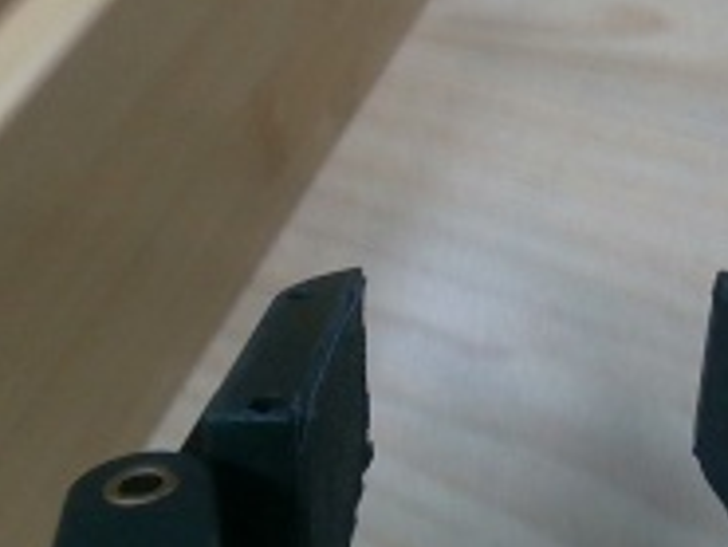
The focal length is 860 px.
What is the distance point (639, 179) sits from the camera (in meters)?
0.180

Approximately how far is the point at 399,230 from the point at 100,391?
0.225 feet

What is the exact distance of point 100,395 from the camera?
153 millimetres

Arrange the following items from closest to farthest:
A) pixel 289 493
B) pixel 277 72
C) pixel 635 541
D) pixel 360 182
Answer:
pixel 289 493 → pixel 635 541 → pixel 277 72 → pixel 360 182

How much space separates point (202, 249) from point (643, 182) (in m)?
0.092

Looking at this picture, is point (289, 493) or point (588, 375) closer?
point (289, 493)

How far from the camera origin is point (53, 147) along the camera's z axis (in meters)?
0.125

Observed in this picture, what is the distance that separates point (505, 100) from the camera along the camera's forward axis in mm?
197

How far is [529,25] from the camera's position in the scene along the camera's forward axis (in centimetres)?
20.7

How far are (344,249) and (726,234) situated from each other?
8.0 centimetres

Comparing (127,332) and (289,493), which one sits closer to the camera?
(289,493)

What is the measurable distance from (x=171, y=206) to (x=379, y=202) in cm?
5.1

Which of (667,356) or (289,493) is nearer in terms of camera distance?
(289,493)

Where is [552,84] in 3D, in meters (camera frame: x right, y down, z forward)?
(0.044, -0.044, 0.197)

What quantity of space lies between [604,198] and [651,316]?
29mm

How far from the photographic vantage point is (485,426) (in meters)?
0.159

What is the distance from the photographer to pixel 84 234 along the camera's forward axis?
137 millimetres

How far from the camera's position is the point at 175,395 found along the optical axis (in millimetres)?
173

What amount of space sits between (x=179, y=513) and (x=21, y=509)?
3.53 inches

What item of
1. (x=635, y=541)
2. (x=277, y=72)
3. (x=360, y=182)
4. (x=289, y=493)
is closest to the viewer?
(x=289, y=493)

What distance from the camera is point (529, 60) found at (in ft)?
0.661

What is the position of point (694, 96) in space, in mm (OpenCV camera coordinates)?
(75, -40, 188)

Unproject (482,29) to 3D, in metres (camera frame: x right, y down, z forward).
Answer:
(0.029, -0.060, 0.209)
